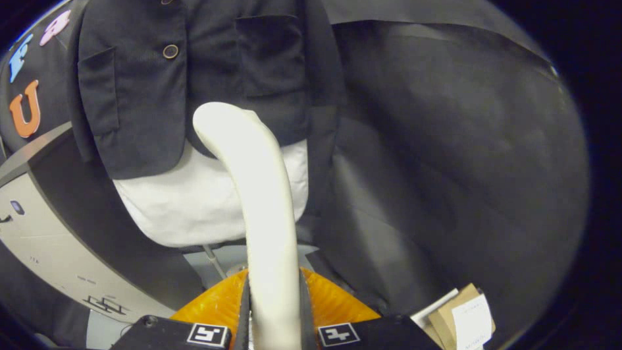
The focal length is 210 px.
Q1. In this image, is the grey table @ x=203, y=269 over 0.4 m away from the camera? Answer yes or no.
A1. Yes

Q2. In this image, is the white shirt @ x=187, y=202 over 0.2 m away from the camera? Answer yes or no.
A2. Yes

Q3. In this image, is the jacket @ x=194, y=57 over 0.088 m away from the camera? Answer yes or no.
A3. Yes

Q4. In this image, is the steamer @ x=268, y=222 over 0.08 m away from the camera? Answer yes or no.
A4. Yes

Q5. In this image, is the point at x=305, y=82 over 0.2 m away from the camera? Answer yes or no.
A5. Yes

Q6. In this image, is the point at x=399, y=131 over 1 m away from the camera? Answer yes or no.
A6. No

